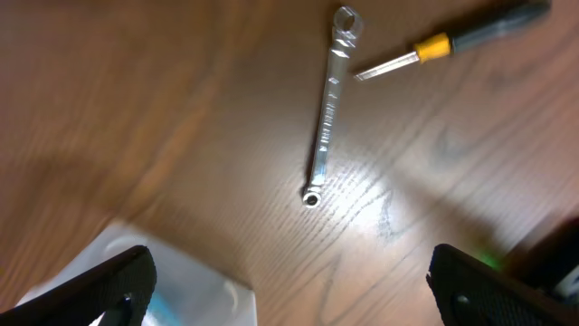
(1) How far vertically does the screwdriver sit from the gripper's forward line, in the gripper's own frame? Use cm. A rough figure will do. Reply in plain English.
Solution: About 6 centimetres up.
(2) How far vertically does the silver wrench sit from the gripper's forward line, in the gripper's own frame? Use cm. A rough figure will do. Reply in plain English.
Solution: About 7 centimetres up.
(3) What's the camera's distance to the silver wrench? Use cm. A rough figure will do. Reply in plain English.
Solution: It's 23 centimetres away.
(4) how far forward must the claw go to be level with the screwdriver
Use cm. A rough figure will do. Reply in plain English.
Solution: 17 centimetres from the fingertips.
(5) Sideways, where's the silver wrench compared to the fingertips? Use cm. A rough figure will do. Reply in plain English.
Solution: Probably 5 centimetres right.
